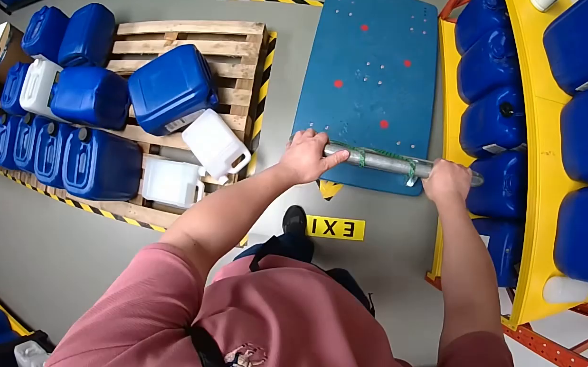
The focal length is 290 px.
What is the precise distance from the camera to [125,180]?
1234 mm

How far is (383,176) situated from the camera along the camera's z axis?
4.305 ft

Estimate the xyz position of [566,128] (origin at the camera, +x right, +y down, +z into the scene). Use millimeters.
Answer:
(803, -132, 571)

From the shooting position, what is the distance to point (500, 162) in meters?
0.983

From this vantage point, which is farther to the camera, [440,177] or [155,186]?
[155,186]

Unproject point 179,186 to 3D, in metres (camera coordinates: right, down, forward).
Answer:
(-0.505, 0.023, 1.230)

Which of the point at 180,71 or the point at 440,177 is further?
the point at 180,71

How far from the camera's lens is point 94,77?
3.793 feet

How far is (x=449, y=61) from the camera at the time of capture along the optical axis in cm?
132.6

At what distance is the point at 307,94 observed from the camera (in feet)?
4.380

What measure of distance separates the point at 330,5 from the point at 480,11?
2.583 feet

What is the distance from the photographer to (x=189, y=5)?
164.4 cm

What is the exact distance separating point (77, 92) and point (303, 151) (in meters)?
1.330

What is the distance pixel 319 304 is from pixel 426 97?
124.4 centimetres

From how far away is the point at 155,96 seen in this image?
112.2cm

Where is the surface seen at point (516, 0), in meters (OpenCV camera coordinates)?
(0.773, -0.620, 0.643)

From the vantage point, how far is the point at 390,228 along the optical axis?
4.371ft

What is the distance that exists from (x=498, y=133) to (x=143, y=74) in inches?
61.82

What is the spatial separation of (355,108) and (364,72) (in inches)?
7.73

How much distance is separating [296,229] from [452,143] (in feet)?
2.908
